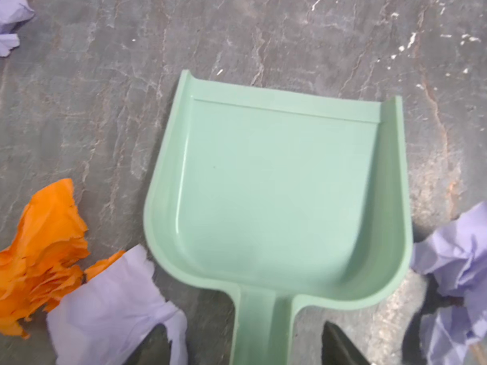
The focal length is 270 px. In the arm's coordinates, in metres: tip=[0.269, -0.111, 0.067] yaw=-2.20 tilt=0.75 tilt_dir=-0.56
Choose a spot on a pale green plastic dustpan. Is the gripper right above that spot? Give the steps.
Pale green plastic dustpan: at (277, 211)
Spot straight below the gripper: (249, 319)
Error right in the picture ≈ 0.017 m
Error up in the picture ≈ 0.053 m
Picture right, in the arm's axes = (cos(yaw), sin(yaw)) = (cos(-2.20), sin(-2.20)) = (-0.589, -0.808)
Picture up, in the arm's axes = (-sin(yaw), cos(yaw)) = (0.808, -0.589)
Move = error right × picture right + error up × picture up = 0.017 × (-0.589, -0.808) + 0.053 × (0.808, -0.589) = (0.033, -0.045) m
New position = tip + move = (0.269, -0.111) + (0.033, -0.045) = (0.302, -0.156) m
Length of the move = √(0.033² + (-0.045)²) = 0.056 m
Lined up (within 0.02 m)? 0.056 ≥ 0.02, so no
